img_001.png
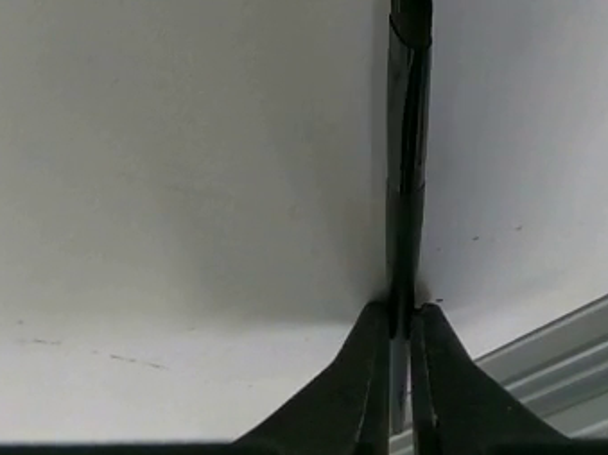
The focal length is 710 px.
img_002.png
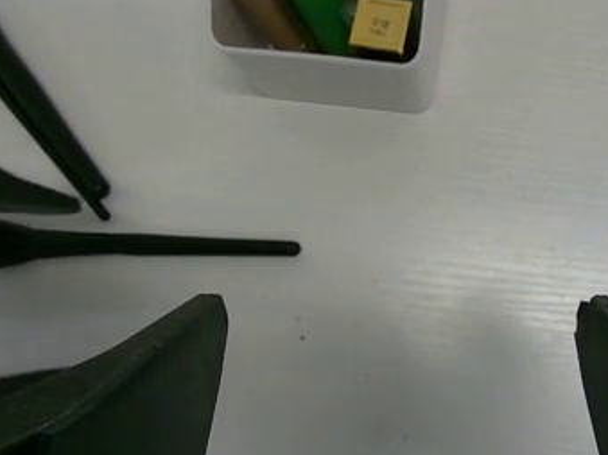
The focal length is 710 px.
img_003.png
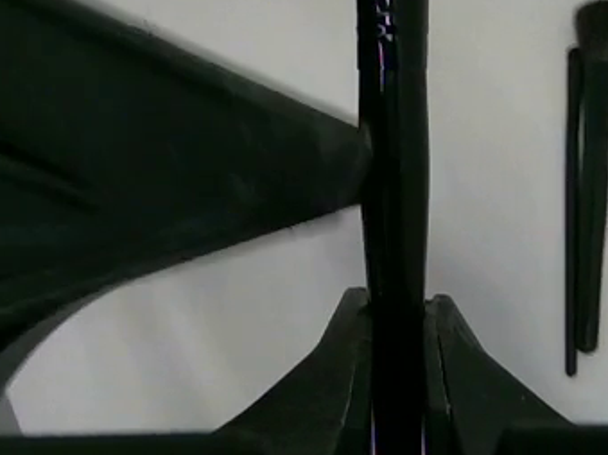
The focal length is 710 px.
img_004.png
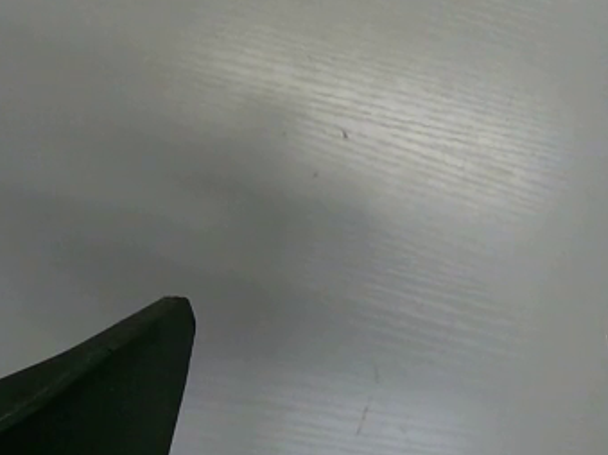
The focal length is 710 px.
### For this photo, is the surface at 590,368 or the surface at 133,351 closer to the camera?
The surface at 133,351.

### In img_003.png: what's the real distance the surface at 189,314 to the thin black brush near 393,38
33.2 centimetres.

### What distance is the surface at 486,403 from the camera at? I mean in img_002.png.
32.9 centimetres.

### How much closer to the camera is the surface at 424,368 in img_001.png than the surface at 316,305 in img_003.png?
28.9 centimetres.

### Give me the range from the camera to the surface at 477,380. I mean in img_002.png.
33.1 centimetres.

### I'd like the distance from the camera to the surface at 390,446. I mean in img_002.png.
33.7 centimetres.

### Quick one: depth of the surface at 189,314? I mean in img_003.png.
42.1 centimetres.

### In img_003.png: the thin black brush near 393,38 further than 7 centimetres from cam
Yep.

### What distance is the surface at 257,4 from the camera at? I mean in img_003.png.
46.1 centimetres.

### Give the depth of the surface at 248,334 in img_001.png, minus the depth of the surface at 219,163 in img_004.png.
-13.3 centimetres.

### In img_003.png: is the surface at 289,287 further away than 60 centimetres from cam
Nope.

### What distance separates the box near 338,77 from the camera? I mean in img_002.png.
31.7 centimetres.

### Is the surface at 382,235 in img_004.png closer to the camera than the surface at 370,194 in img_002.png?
Yep.

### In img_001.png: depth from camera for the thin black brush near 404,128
9.8 centimetres.

